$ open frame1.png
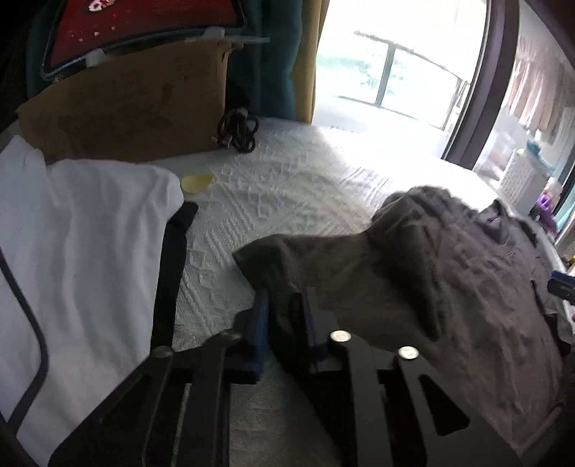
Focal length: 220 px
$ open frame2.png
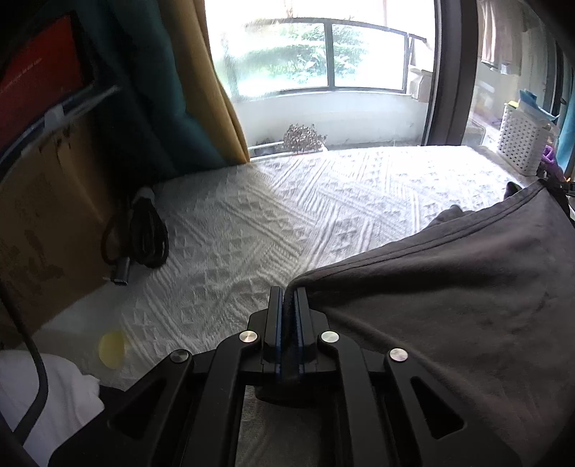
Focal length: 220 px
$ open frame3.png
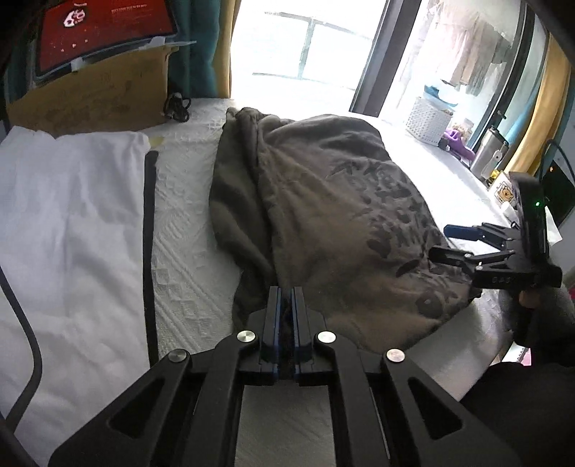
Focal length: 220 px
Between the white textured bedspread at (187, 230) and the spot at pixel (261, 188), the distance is 7 cm.
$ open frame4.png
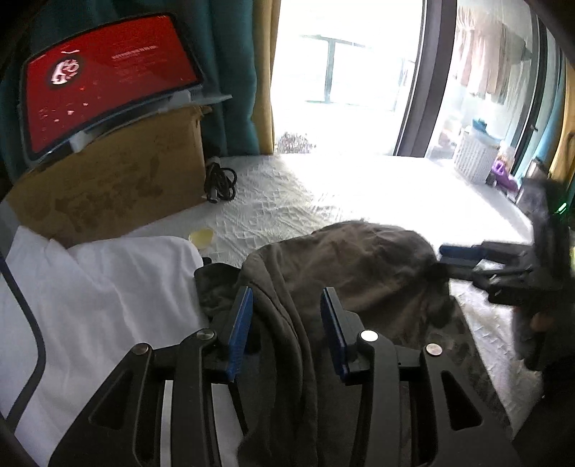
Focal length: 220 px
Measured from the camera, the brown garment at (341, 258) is 18 cm away.
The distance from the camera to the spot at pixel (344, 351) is 7 cm.
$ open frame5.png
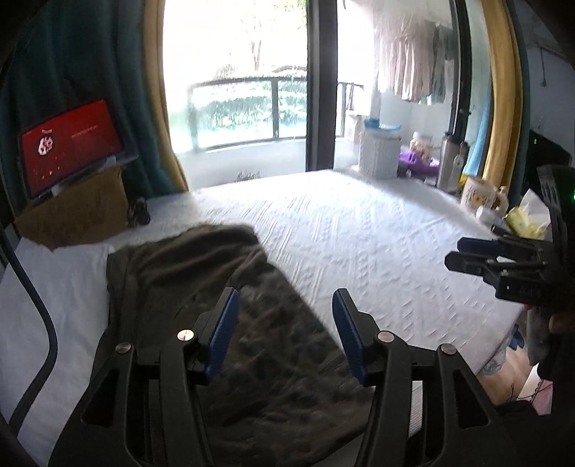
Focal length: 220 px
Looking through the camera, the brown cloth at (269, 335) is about 19 cm away.
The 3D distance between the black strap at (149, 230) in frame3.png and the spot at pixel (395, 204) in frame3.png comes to 24 cm.
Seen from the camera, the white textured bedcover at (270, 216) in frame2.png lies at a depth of 19 cm.
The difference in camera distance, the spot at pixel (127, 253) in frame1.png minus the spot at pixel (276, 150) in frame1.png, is -15 cm.
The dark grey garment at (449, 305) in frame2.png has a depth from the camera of 10 cm.
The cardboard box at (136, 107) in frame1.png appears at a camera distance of 16 cm.
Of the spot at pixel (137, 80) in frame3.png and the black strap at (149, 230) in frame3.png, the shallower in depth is the black strap at (149, 230) in frame3.png.
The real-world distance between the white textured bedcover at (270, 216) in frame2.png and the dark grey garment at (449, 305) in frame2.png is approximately 15 cm.
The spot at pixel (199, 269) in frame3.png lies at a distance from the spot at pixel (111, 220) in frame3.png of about 8 cm.
